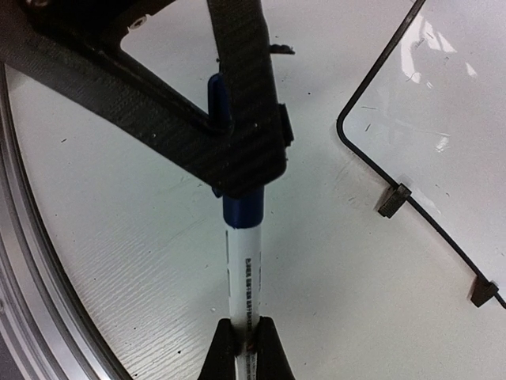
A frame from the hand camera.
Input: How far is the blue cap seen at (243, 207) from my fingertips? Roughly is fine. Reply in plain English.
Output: Measured at the fingertips, my distance to the blue cap seen at (243, 207) is 5cm.
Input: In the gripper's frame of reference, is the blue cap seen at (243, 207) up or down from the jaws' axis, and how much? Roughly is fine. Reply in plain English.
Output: The up/down move of the end effector in its own frame that lines it up with the blue cap seen at (243, 207) is 5cm up.
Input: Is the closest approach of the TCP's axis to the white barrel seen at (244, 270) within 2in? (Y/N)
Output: Y
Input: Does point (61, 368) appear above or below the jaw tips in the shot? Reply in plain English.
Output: Point (61, 368) appears below the jaw tips in the shot.
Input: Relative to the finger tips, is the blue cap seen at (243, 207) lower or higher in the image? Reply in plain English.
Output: In the image, the blue cap seen at (243, 207) appears higher than the finger tips.
